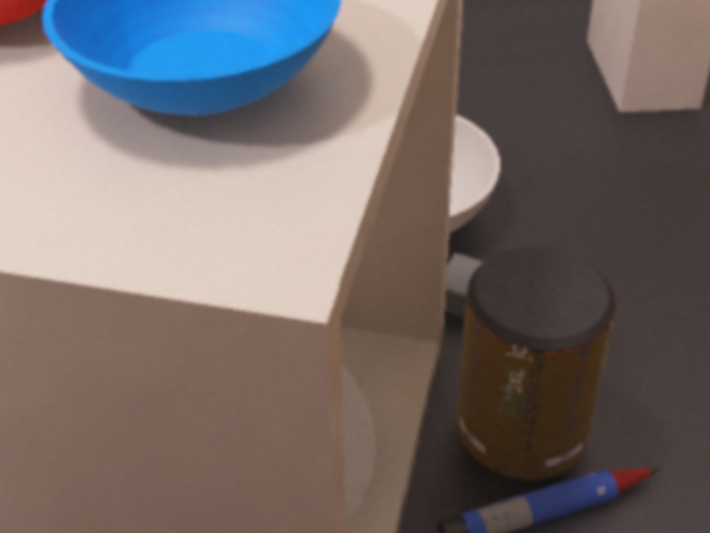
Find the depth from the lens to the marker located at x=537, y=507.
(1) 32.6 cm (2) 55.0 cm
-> 2
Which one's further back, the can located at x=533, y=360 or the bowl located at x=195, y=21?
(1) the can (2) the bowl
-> 1
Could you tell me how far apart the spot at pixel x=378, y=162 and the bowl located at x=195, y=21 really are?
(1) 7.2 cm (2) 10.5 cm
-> 2
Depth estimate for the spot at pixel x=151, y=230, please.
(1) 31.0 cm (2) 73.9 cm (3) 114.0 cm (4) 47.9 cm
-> 1
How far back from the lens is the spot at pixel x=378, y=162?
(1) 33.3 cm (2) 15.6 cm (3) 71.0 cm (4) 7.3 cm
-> 1
